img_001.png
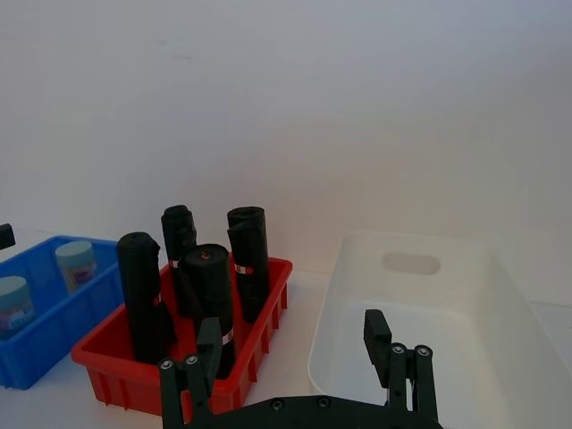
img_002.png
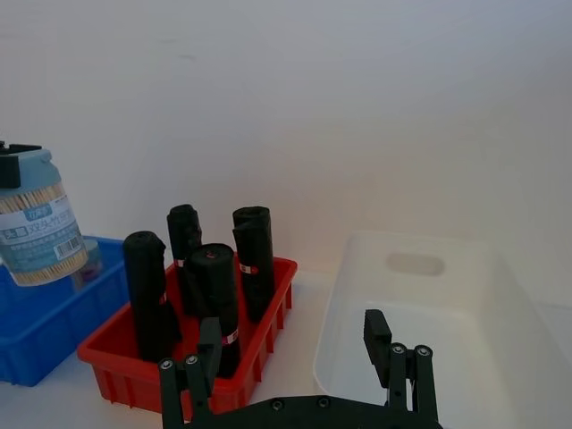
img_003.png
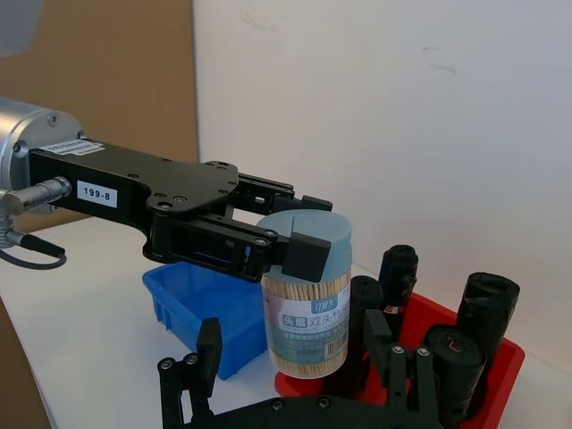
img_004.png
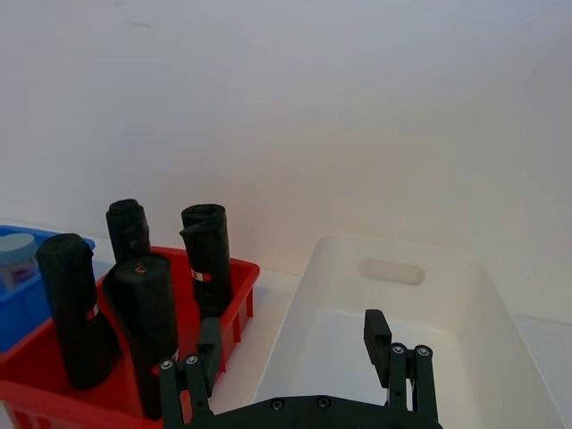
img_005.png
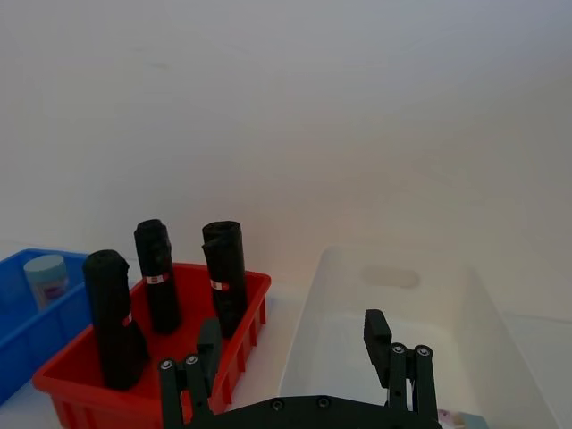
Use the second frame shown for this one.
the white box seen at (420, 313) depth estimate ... 0.500 m.
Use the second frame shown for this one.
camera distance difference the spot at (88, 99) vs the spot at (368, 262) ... 0.117 m.
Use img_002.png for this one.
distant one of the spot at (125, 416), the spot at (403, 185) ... The spot at (403, 185).
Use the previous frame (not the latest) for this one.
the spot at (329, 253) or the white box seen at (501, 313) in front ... The white box seen at (501, 313).
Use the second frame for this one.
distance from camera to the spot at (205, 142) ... 0.591 m.
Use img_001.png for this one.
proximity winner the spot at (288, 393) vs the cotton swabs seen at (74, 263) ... The spot at (288, 393).
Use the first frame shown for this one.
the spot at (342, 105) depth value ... 0.504 m.
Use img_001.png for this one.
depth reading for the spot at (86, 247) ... 0.530 m.
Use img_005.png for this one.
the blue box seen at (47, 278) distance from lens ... 0.494 m.
